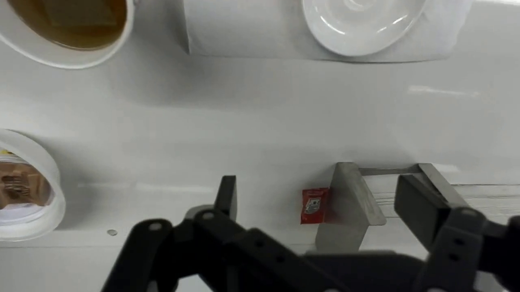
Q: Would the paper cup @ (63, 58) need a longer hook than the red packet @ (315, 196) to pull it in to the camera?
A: No
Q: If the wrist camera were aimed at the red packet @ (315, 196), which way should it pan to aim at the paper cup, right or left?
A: Left
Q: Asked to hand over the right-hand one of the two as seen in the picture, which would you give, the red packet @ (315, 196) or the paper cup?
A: The red packet
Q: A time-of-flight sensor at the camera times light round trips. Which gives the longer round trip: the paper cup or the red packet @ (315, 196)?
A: The red packet
